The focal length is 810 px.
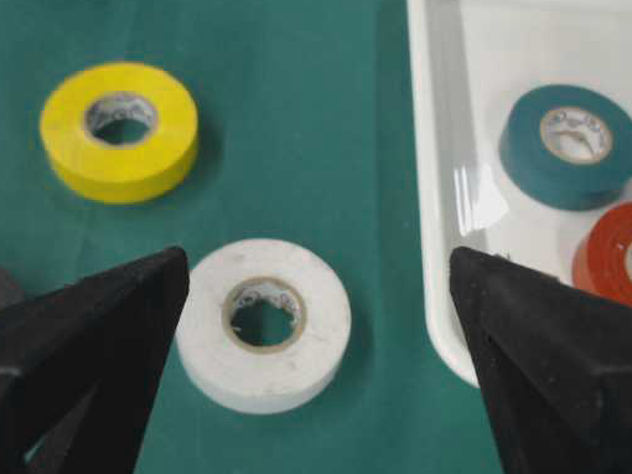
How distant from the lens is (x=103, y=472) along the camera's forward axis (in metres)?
0.12

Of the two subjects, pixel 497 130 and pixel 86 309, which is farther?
pixel 497 130

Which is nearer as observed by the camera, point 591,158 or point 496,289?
point 496,289

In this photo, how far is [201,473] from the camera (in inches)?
12.78

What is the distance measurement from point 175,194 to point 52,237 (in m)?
0.06

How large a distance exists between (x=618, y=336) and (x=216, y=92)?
1.163 feet

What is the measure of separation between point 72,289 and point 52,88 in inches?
12.72

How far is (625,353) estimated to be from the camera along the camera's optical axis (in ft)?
0.30

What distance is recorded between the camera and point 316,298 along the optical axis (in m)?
0.35

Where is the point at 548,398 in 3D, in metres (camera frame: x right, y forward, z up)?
(0.030, 0.103, -0.021)

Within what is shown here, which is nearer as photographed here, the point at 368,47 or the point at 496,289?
the point at 496,289

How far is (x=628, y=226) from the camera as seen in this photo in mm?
381

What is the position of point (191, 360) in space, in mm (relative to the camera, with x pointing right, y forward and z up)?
(-51, 331, -51)

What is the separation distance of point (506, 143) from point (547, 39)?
0.326 feet

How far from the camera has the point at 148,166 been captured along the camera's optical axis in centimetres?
38.0

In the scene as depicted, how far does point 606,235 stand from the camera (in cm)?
37.8

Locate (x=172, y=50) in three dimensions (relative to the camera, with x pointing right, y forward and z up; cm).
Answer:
(-7.8, 44.1, 10.2)

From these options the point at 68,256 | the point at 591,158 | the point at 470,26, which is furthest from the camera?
the point at 470,26

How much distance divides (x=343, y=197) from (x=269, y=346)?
0.316ft

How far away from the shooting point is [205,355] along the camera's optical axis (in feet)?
1.09

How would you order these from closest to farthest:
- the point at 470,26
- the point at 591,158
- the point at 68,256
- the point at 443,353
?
1. the point at 443,353
2. the point at 68,256
3. the point at 591,158
4. the point at 470,26

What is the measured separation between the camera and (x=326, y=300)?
0.35m

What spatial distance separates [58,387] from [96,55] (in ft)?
1.20
